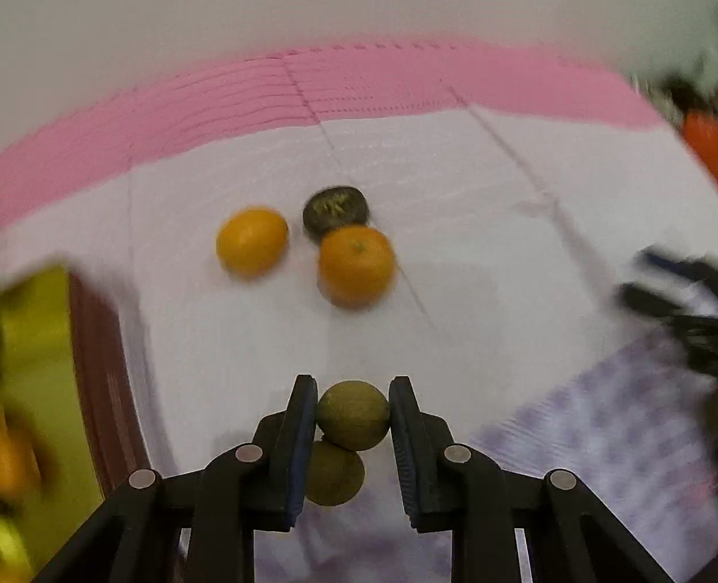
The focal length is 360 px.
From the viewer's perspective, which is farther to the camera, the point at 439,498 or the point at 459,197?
the point at 459,197

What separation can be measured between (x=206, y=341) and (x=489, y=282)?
17.2 centimetres

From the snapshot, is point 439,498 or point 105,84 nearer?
point 439,498

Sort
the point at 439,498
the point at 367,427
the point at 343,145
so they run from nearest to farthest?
the point at 439,498 → the point at 367,427 → the point at 343,145

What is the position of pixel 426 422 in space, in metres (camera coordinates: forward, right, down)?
(0.089, 0.018, 0.035)

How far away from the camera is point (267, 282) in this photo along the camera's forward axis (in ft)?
0.644

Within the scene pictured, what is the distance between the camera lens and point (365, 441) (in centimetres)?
10.4

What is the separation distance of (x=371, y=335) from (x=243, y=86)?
27.1cm

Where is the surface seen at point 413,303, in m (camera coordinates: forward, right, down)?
(0.202, 0.031, 0.007)

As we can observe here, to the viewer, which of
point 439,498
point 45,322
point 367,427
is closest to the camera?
point 439,498

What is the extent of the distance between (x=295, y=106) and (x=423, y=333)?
0.223 metres

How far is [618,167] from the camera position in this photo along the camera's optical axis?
1.054ft

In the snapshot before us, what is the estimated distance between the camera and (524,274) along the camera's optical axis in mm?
223

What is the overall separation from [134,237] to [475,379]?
23.0 centimetres

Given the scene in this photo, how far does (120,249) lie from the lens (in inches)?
7.67

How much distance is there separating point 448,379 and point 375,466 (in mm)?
61

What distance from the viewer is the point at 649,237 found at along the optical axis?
0.889ft

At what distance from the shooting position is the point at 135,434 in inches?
5.04

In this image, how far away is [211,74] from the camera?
29.6cm

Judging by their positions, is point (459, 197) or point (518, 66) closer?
point (459, 197)

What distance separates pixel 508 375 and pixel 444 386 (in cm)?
4.1

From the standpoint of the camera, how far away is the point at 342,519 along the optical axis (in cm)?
13.8

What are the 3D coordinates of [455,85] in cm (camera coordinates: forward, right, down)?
(32.8, 10.5, -22.4)
